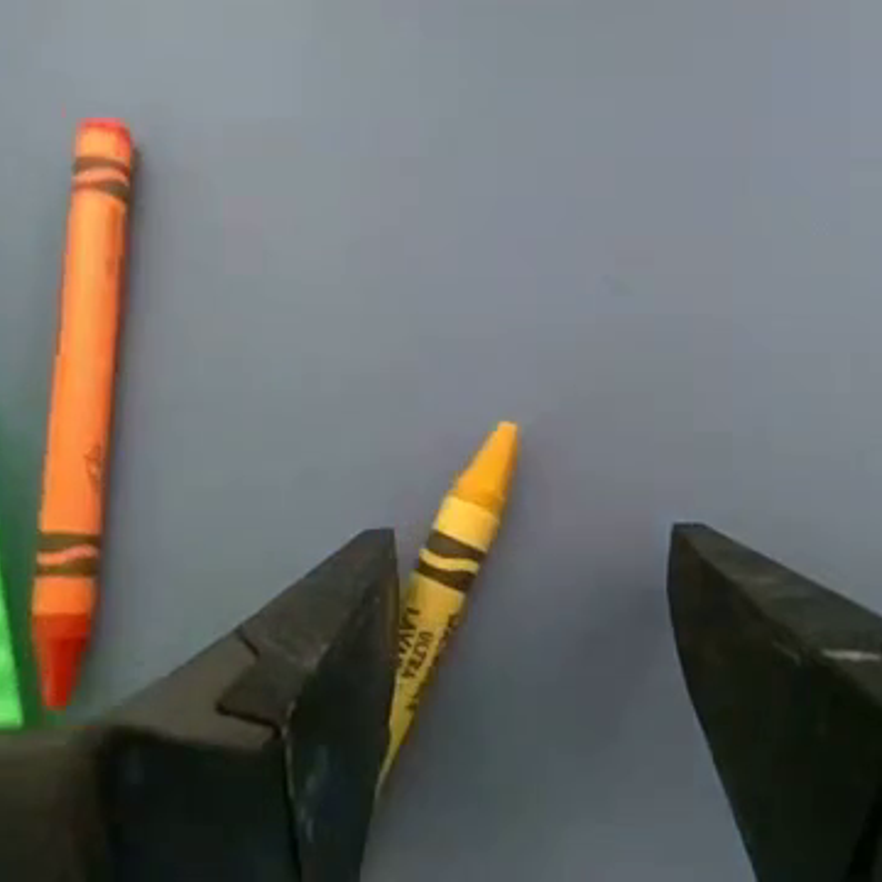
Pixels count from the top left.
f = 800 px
Across the image, toward the orange crayon @ (77,390), which way does the yellow crayon @ (456,552) need to go? Left or right?
Answer: Left
Toward the yellow crayon @ (456,552), does the orange crayon @ (77,390) need to move up or down in the image?
Answer: Down
